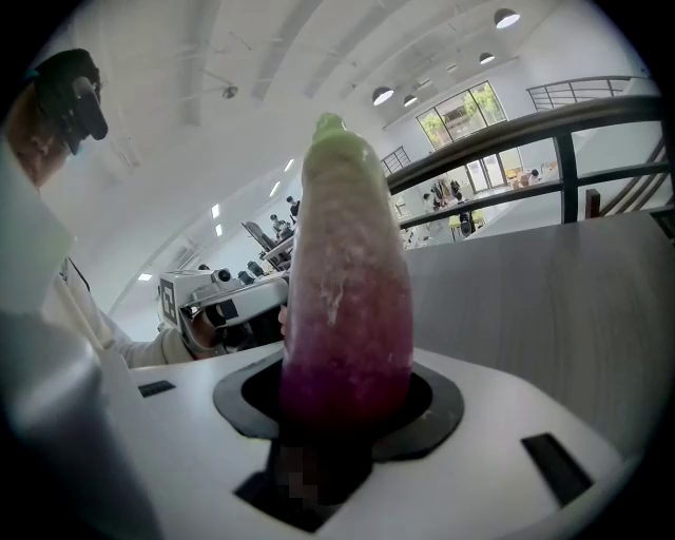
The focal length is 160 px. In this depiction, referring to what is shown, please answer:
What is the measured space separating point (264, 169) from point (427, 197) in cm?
688.9

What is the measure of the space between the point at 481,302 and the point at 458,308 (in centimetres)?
5.6

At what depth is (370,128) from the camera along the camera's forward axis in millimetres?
4878

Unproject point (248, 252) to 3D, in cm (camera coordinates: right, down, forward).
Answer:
(-404.2, -46.5, 642.8)

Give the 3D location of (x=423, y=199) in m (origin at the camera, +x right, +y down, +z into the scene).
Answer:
(3.893, -2.964, 6.668)

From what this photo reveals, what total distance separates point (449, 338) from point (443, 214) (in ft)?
1.599

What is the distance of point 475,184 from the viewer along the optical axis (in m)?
5.492

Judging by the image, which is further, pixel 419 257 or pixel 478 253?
pixel 419 257

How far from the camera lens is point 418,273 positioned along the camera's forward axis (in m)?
0.497

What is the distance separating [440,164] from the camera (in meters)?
0.430

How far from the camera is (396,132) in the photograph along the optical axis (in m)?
5.292

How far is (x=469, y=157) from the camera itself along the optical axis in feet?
1.178

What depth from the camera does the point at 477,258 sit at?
14.48 inches

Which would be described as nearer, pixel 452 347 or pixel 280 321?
pixel 280 321

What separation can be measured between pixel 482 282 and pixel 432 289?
0.441 feet

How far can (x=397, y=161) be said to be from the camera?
554.9cm

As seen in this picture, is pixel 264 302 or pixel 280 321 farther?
pixel 280 321
